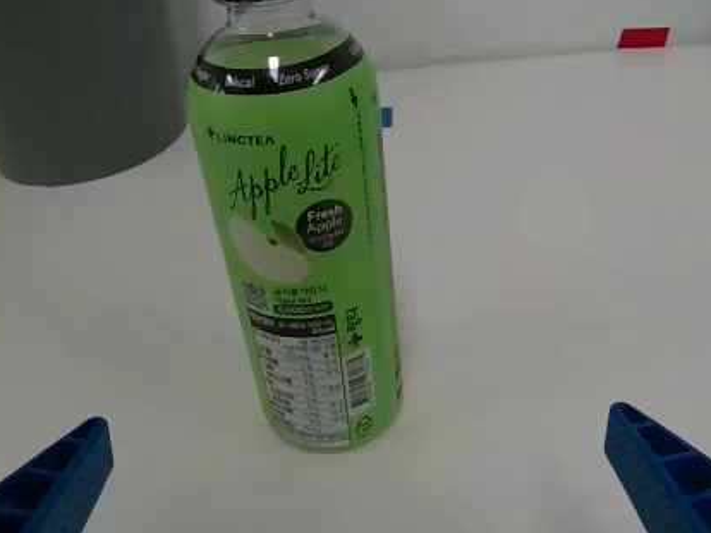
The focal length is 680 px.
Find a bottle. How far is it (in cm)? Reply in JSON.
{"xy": [297, 200], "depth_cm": 20.6}
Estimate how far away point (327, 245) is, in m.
0.218
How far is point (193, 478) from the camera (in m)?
0.276
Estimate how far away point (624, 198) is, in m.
0.418
